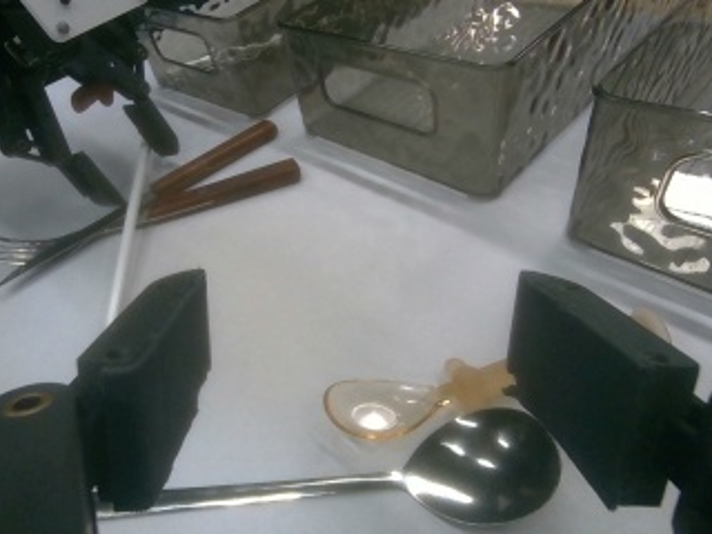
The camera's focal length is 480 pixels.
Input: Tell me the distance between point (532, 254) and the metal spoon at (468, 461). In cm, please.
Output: I get 11.9 cm.
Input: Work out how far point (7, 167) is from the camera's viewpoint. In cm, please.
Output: Approximately 37.0 cm.
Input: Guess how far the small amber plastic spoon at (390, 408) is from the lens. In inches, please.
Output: Looks like 7.7 in.
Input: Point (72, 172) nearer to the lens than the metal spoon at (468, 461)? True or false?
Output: false
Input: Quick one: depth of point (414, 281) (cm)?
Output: Its depth is about 23.8 cm.
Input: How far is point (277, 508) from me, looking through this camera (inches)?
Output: Maybe 6.8 in.
